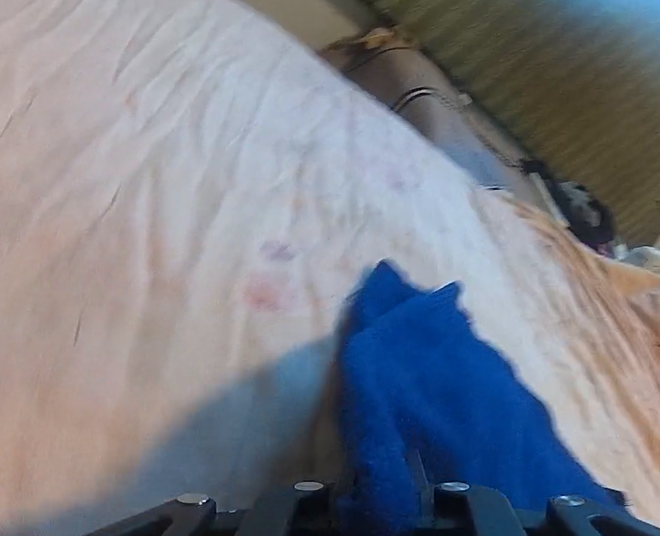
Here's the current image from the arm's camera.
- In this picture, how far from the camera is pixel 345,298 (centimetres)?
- 26.8cm
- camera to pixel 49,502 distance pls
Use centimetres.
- 11.0cm
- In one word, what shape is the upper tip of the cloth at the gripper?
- Pointed
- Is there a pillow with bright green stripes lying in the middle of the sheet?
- No, there isn't.
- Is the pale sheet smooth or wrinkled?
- The pale sheet is wrinkled.
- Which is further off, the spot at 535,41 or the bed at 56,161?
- The spot at 535,41
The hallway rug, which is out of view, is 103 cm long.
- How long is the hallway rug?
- 103 cm
